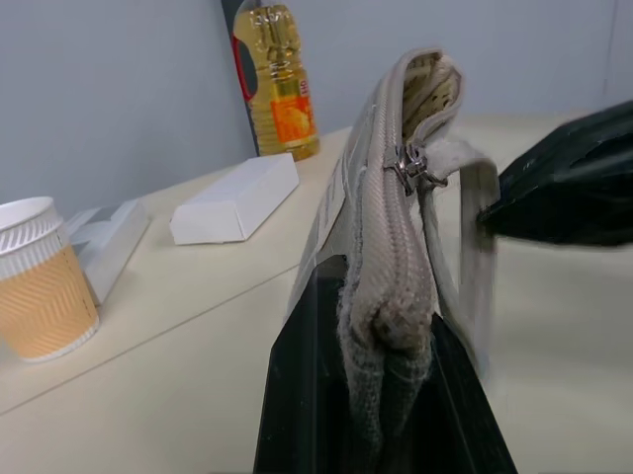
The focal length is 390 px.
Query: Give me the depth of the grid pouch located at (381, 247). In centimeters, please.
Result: 6.4 cm
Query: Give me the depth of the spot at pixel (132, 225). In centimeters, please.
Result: 41.6 cm
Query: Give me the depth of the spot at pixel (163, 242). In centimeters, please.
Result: 41.1 cm
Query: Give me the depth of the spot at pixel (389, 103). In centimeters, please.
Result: 10.9 cm
